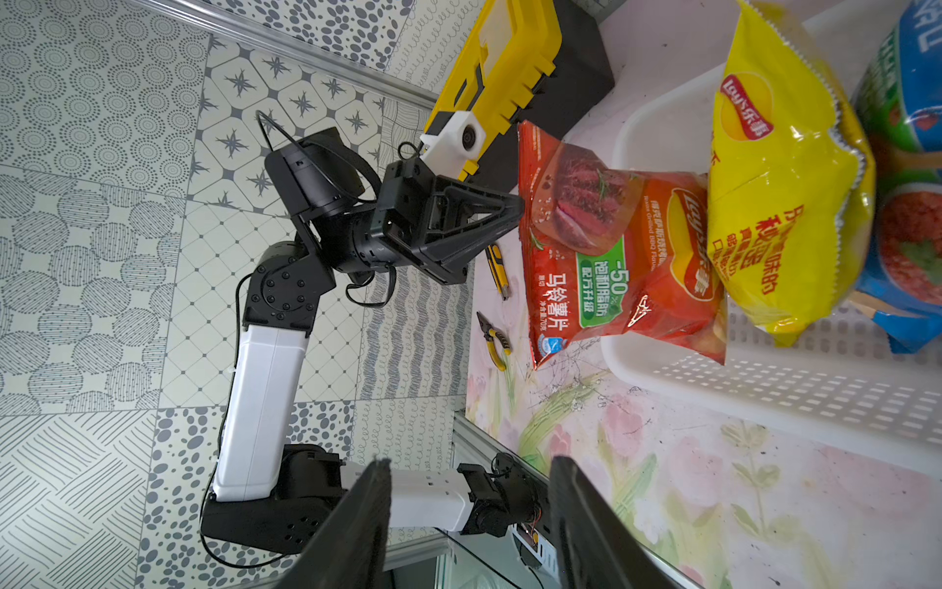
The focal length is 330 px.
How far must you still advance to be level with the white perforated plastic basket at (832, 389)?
129 millimeters or so.
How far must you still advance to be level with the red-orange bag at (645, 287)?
157 millimeters or so.
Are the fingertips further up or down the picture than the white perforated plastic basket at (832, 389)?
In the picture, the fingertips appear further down.
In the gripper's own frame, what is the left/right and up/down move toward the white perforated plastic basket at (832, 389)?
It's 272 millimeters to the right and 86 millimeters down.
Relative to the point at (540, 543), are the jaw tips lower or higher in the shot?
In the shot, the jaw tips appear higher than the point at (540, 543).
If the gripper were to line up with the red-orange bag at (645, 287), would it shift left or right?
Confirmed: right.
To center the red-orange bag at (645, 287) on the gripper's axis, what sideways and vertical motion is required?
To line the gripper up with the red-orange bag at (645, 287) in its own frame, it should move 131 millimeters to the right and 21 millimeters down.
